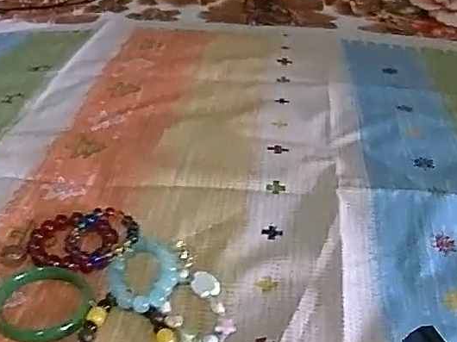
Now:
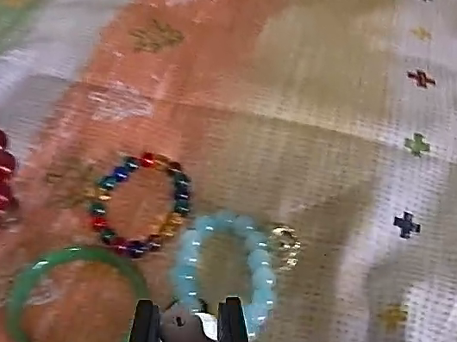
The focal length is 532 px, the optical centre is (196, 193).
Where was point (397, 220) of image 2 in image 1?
[264, 231]
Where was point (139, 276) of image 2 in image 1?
[85, 282]
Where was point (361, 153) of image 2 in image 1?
[235, 197]
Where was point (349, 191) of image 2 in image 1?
[227, 219]
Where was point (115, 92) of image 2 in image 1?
[59, 183]
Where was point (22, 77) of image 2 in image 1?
out of view
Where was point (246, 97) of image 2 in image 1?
[152, 176]
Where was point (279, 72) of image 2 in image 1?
[175, 160]
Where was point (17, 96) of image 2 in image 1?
out of view
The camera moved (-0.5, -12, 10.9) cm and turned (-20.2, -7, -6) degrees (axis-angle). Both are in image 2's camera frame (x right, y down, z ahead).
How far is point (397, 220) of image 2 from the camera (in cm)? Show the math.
Same point in image 1: (264, 231)
Lens distortion: too large to triangulate
Estimated depth ≈ 27.7 cm
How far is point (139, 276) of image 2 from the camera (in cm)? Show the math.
Same point in image 1: (85, 282)
Lens distortion: small
With the camera's turn undone = (85, 282) rotated by (20.2, 7, 6) degrees = (153, 84)
Parallax in y = 84 - 276 = -192 px
Pixels from centre = 84 - 193 = -109 px
Depth = (focal length × move down - pixels from centre × move ahead) / parallax = (532 × (-12) - (-109) × 10.9) / (-192) = (-6384 - (-1188.1)) / (-192) = -5195.9 / (-192) = 27.1 cm
